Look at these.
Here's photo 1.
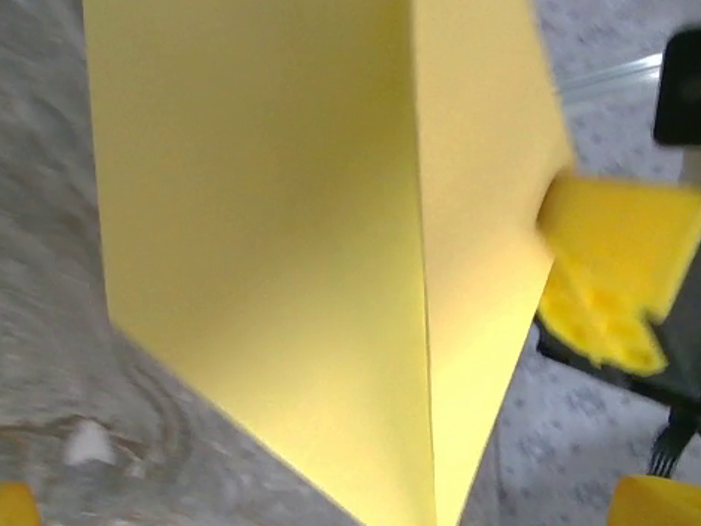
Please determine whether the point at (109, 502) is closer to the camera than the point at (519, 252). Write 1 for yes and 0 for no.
0
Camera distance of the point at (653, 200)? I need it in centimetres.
14.7
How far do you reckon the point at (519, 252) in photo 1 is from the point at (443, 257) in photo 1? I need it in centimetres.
2.7
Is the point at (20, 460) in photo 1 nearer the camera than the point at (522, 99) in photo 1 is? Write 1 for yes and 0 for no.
0
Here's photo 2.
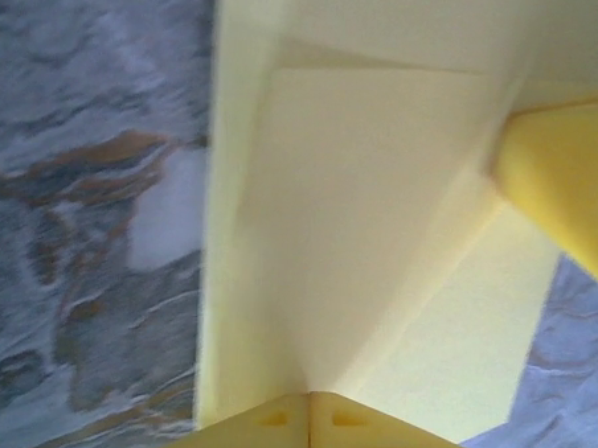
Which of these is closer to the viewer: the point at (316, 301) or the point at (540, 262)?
point at (316, 301)
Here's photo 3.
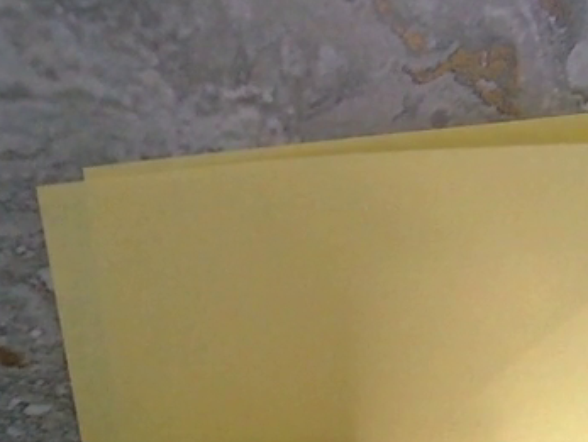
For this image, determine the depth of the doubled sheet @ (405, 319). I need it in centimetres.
8.0
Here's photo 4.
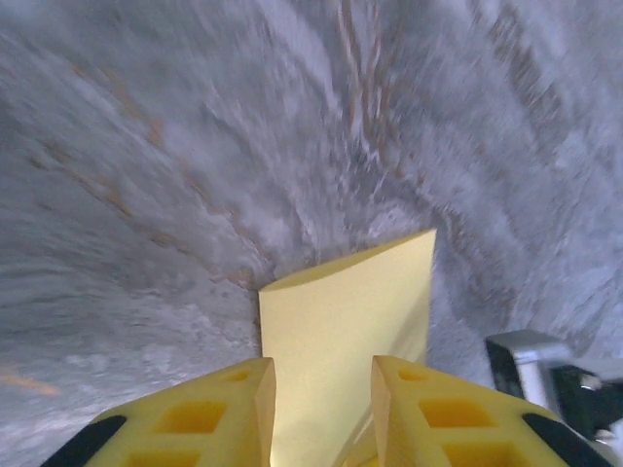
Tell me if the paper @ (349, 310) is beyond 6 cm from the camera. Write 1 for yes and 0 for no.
1
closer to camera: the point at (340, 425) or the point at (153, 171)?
point at (153, 171)
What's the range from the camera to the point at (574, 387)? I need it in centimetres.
14.5
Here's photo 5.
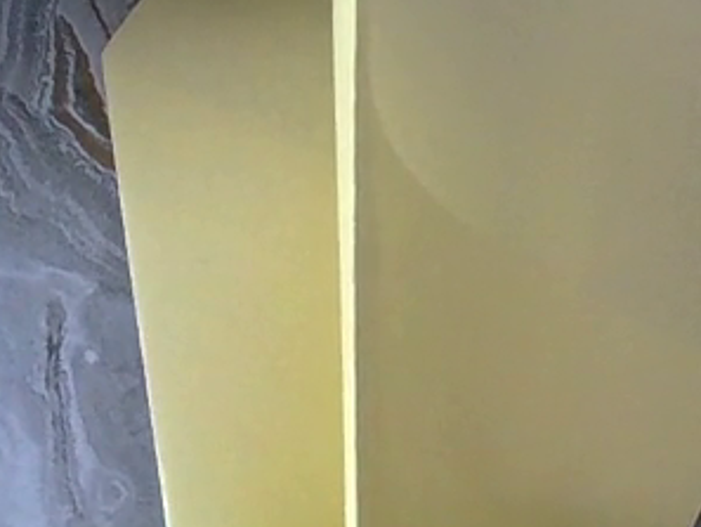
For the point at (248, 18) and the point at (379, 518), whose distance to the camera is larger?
point at (248, 18)
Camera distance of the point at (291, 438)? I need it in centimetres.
10.9
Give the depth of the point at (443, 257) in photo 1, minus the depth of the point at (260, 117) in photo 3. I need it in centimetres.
7.2
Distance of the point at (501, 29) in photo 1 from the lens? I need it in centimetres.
13.2
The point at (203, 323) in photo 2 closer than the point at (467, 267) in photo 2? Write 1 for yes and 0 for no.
1
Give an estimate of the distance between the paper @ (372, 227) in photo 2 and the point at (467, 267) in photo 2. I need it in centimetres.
3.2
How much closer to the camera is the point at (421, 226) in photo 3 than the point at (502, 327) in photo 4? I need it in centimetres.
18.4
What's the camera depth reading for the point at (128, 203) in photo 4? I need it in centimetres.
9.9
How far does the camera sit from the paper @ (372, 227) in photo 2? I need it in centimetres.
9.3
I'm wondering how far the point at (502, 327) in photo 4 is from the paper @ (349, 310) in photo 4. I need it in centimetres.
15.4
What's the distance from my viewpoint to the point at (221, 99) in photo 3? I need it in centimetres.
6.3
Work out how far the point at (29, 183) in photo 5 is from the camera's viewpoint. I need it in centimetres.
12.5
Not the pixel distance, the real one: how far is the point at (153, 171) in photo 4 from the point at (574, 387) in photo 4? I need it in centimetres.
16.8
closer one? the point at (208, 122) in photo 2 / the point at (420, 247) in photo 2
point at (208, 122) in photo 2
